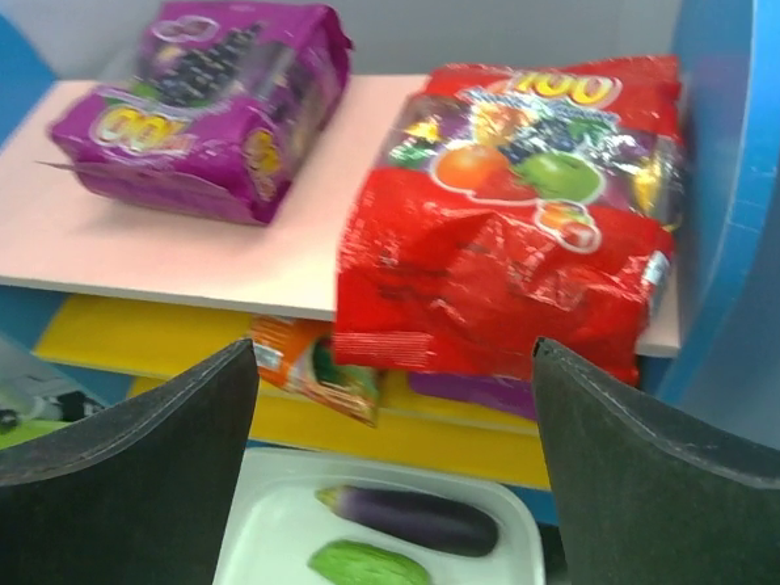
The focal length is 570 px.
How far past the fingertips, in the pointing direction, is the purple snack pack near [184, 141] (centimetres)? Around 17.6 centimetres.
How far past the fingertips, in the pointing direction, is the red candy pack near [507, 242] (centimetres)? Around 7.3 centimetres.
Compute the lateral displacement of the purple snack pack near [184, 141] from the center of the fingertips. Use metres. Left by 0.108 metres.
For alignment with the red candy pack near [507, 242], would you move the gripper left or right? Right.
